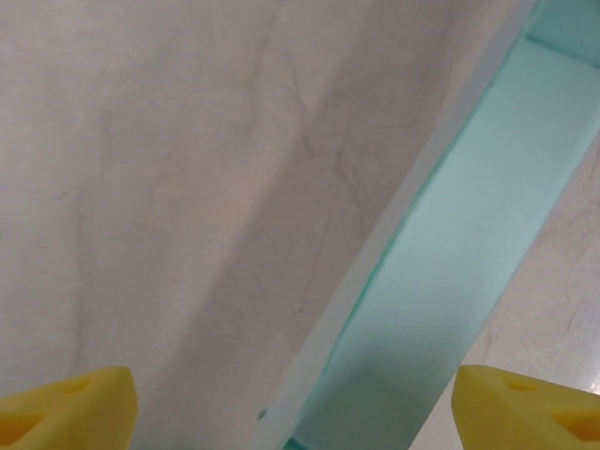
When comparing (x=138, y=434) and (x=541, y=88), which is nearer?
(x=541, y=88)

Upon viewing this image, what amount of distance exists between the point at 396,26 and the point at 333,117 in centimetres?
6.9

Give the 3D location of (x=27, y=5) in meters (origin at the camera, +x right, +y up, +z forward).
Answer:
(-0.227, 0.183, 0.334)

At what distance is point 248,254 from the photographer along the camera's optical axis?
0.247 metres

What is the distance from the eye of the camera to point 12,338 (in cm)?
27.5

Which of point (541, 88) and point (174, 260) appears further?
point (174, 260)

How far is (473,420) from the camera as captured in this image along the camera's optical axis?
0.277 ft

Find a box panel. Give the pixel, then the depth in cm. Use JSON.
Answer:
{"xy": [462, 254], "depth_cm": 11.8}

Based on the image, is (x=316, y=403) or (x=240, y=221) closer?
(x=316, y=403)

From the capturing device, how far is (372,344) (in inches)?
4.55

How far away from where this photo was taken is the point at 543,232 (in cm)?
21.2

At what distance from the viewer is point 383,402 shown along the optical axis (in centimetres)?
11.5

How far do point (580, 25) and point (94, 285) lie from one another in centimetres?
28.2

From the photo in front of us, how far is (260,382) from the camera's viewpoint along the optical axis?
23.0cm

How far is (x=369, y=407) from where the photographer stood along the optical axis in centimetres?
11.5

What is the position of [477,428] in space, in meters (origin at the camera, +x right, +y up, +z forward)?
(0.037, -0.042, 0.083)

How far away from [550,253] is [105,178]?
0.918 feet

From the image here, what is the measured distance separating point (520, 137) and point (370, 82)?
5.80 inches
